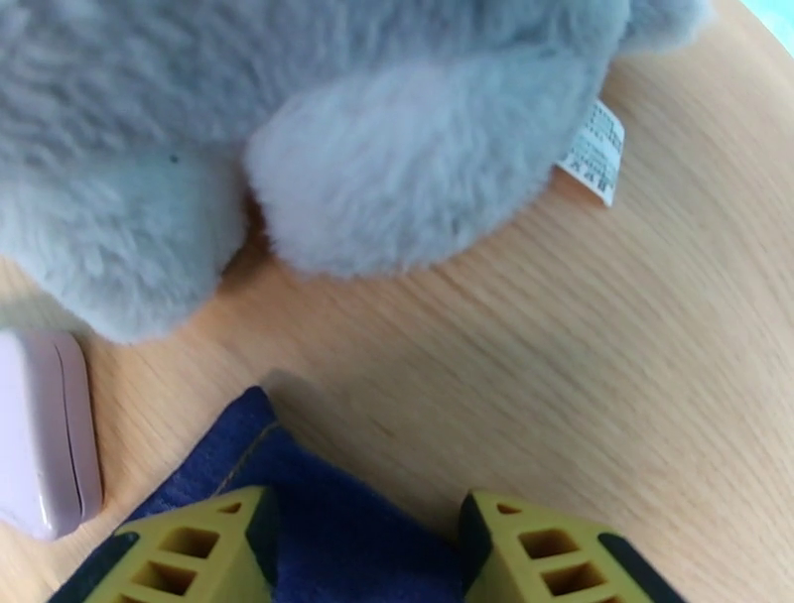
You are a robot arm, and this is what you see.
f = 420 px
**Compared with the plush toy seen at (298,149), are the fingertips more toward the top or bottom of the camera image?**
bottom

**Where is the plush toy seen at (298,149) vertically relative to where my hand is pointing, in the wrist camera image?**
up 79 mm

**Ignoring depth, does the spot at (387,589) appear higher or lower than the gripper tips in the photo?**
lower

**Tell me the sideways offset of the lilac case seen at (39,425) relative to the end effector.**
left 96 mm

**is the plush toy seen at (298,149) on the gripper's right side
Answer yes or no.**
no

